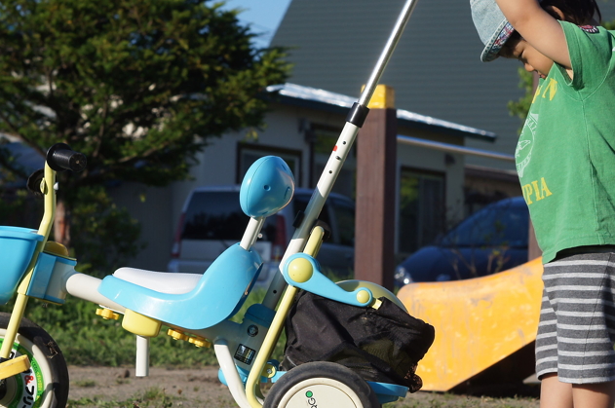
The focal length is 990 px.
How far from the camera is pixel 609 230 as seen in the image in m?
3.08

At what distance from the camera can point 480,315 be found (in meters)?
5.06

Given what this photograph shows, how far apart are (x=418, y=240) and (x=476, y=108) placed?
11641 millimetres

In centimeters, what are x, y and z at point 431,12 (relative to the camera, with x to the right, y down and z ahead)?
(427, -663, 3425)

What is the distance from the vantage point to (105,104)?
39.8ft

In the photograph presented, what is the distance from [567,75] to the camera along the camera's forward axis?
313 centimetres

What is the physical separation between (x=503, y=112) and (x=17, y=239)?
96.3ft

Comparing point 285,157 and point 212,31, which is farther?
point 285,157

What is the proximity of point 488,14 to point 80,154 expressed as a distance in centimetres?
141

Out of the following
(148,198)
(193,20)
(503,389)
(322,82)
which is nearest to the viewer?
(503,389)

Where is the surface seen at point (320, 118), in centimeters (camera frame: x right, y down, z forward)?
(24, -164, 1902)

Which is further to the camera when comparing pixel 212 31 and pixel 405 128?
pixel 405 128

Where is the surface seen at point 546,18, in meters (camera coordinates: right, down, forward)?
(0.72, -0.57, 3.01)

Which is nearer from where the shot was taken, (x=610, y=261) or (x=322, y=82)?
(x=610, y=261)

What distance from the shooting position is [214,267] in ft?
10.4

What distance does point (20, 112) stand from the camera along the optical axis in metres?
12.5

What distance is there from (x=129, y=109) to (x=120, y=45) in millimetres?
951

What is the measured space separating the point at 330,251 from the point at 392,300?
32.4ft

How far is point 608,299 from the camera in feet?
10.2

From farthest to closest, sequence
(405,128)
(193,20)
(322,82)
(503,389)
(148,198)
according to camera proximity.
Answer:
1. (322,82)
2. (405,128)
3. (148,198)
4. (193,20)
5. (503,389)

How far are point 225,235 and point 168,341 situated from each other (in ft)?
19.4

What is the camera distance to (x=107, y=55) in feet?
38.2

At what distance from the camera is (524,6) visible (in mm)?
2987
